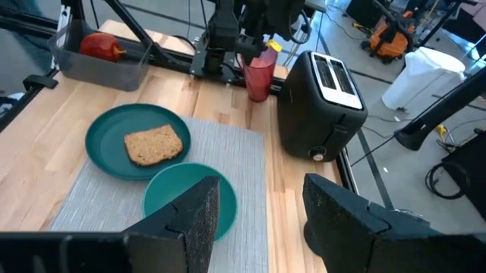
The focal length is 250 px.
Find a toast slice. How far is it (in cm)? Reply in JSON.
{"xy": [154, 145], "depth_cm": 50.8}
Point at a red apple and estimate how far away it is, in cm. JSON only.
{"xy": [100, 45], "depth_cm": 59.1}
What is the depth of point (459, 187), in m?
1.999
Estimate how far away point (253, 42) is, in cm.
46.9
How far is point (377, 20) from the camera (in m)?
3.904
